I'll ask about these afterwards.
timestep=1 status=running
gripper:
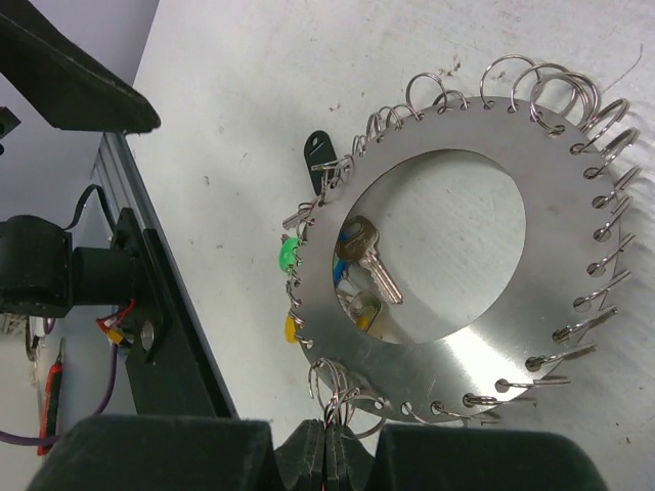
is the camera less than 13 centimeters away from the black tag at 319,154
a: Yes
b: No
b
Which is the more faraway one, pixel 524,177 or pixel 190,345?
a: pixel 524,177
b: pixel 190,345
b
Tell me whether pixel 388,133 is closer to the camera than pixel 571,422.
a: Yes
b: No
b
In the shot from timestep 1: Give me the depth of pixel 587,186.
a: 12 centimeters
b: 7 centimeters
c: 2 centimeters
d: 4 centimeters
a
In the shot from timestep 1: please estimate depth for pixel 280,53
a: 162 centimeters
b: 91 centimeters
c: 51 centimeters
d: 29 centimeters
d
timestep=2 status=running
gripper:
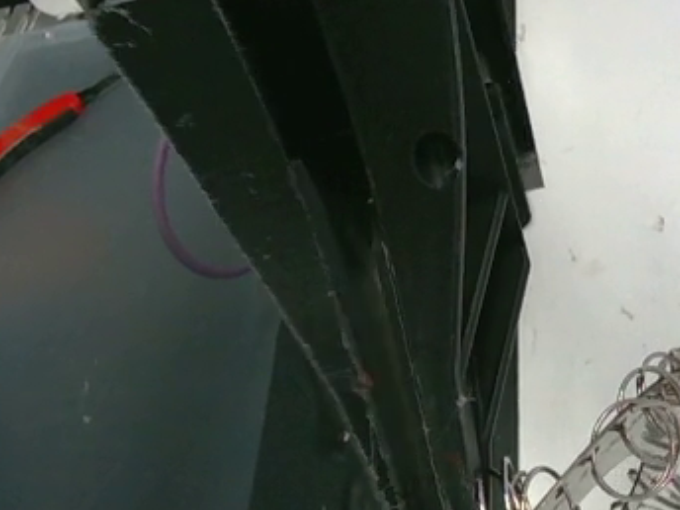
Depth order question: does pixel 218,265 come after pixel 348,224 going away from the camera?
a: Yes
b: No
a
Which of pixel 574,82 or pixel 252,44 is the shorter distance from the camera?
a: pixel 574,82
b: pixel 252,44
b
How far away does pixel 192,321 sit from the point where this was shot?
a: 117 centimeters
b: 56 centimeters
b
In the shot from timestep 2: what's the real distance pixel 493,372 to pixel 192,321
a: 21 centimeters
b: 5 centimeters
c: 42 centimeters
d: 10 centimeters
c
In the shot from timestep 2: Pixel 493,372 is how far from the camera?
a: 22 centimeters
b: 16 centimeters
b
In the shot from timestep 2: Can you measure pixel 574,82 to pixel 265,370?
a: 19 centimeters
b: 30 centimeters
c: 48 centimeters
b
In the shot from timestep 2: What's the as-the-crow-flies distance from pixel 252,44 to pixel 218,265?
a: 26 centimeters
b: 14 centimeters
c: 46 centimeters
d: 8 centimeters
c
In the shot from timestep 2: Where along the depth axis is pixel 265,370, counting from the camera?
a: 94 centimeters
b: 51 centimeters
b
